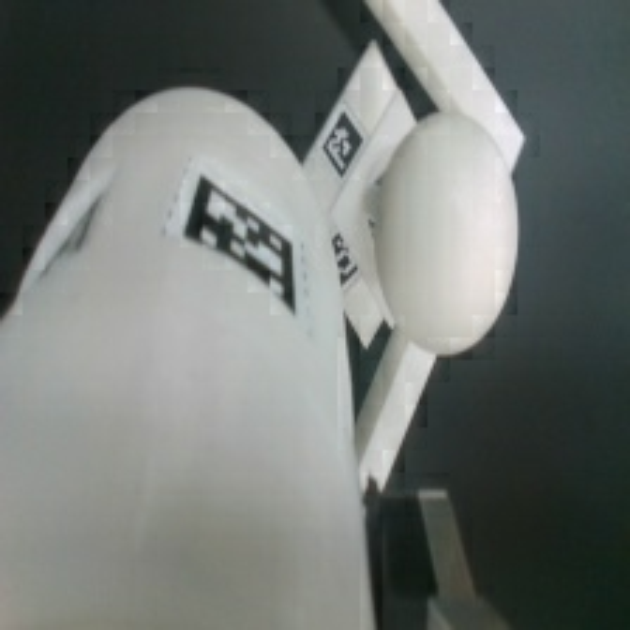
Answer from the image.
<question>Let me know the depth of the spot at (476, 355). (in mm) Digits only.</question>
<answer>338</answer>
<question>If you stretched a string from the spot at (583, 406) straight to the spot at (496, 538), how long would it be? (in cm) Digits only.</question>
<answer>9.2</answer>
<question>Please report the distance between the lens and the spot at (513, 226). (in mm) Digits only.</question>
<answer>183</answer>
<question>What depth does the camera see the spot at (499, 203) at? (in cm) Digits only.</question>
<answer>17.8</answer>
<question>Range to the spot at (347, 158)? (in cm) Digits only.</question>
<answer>30.2</answer>
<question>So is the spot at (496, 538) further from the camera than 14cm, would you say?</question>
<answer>Yes</answer>
